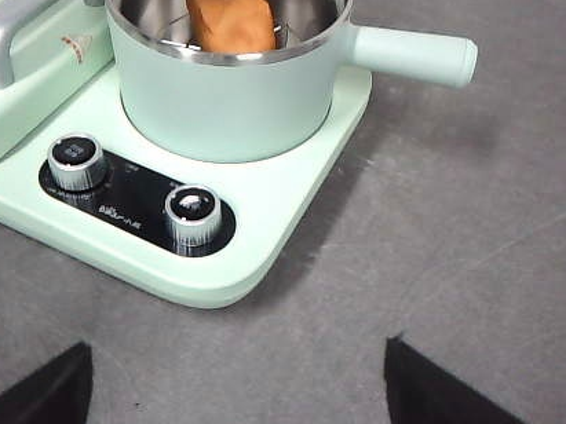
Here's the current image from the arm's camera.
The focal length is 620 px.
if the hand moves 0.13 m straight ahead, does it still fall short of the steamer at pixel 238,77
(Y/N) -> Y
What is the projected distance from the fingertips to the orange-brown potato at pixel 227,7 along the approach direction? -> Still 30.2 cm.
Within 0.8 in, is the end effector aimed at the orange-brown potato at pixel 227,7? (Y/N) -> N
